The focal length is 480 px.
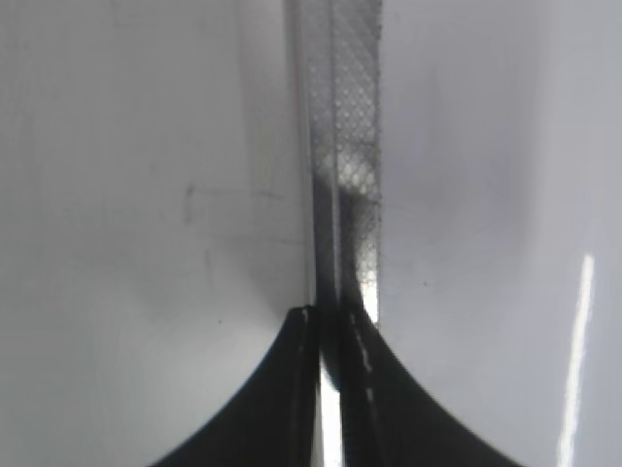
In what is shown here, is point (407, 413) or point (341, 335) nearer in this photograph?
point (407, 413)

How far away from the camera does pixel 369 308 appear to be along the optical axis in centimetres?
12.5

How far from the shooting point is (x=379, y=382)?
0.273 feet

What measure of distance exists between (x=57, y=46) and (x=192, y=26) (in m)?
0.029

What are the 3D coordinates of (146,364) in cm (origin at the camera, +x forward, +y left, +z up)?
(12.8, 4.4, -3.9)

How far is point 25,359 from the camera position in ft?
0.409

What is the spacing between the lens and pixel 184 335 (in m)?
0.126

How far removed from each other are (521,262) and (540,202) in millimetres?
16

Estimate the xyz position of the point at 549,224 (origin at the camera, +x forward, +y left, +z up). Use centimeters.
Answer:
(12.4, -6.1, -0.2)

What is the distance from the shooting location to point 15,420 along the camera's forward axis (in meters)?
0.130

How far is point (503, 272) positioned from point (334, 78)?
0.067 m

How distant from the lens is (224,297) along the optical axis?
0.403 ft

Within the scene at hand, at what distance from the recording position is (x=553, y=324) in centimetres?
13.2

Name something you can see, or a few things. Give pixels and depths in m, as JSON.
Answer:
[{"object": "metal frame strip", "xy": [345, 176], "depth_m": 0.114}]

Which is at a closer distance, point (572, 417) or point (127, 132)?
point (127, 132)

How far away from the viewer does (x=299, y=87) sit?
0.108 metres

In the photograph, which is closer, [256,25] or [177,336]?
[256,25]

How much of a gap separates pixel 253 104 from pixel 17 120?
0.052 meters
